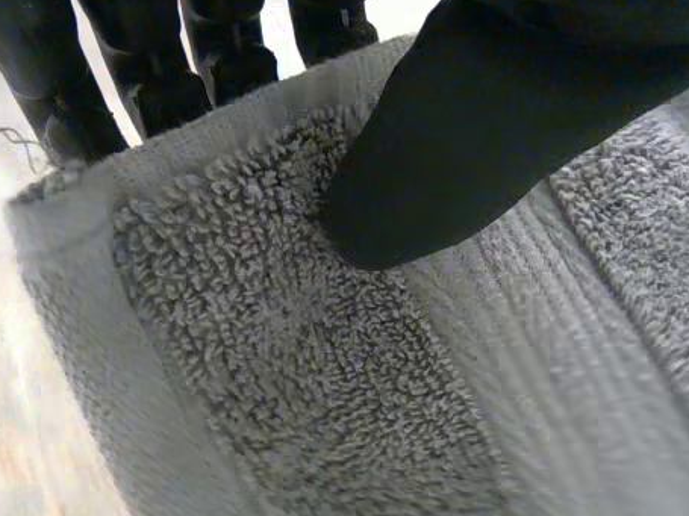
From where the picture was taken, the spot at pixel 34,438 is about 50.2 cm away.
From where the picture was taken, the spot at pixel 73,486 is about 48.5 cm away.
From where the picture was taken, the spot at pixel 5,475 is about 48.8 cm away.
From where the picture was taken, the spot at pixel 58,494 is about 48.3 cm away.
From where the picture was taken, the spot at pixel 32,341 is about 54.2 cm away.
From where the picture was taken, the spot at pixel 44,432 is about 50.4 cm away.
